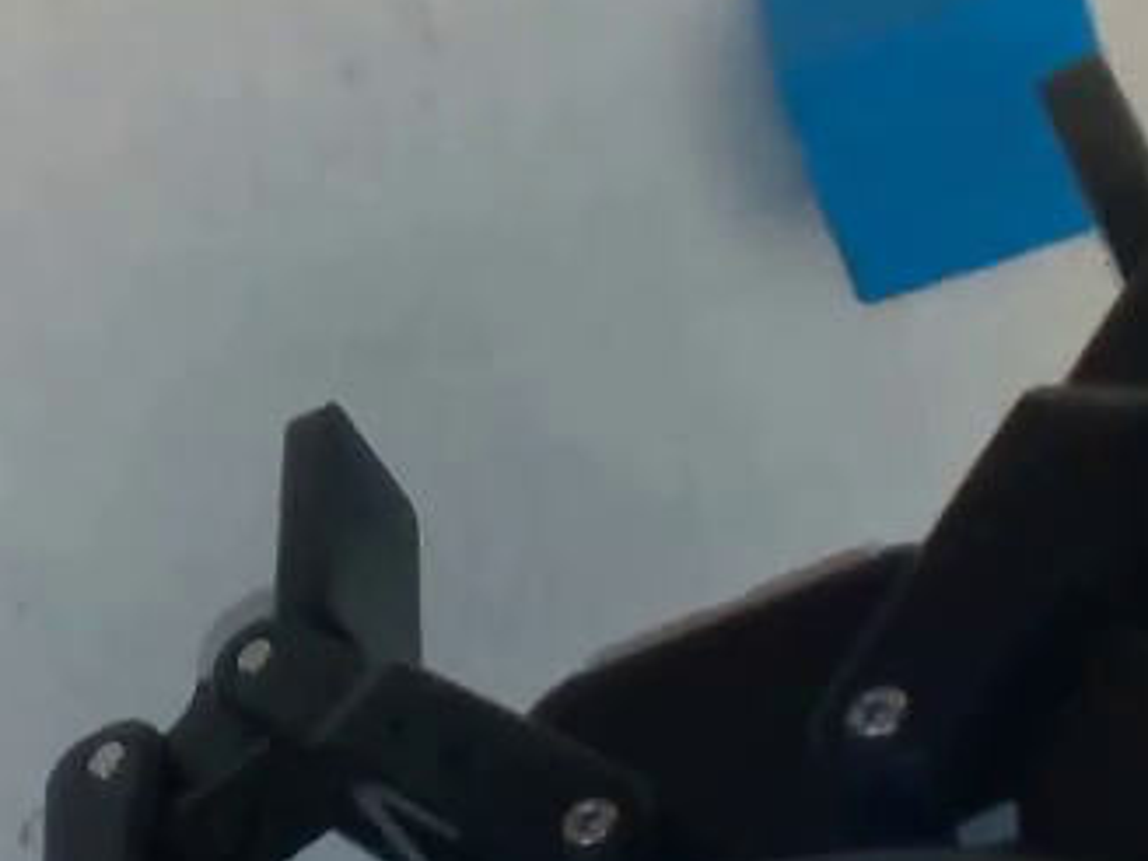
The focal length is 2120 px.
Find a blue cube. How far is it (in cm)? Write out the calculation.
Pixel: (925, 68)
Endpoints: (788, 126), (1092, 21)
Size in pixels = sqrt((1092 - 788)^2 + (126 - 21)^2) = 322 px
Real size ≈ 4.9 cm
Depth = focal length * real size / size in pixels = 2120 * 4.9 / 322 = 32.3 cm
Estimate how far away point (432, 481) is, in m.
0.457
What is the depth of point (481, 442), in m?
0.449
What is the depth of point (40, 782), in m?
0.520
